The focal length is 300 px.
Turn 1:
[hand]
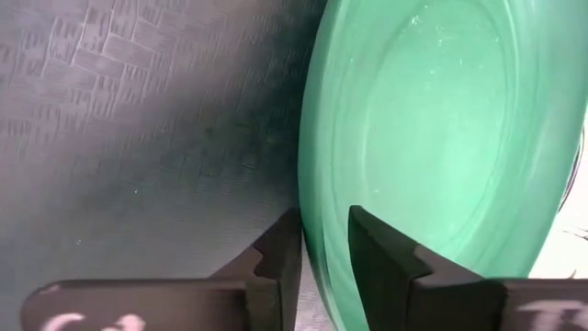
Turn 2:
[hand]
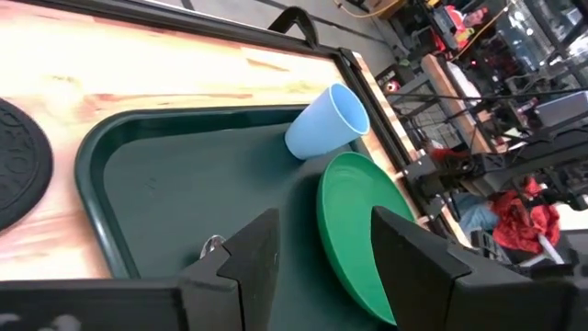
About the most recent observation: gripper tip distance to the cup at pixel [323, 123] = 11 inches
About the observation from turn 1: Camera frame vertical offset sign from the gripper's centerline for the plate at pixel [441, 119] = Up
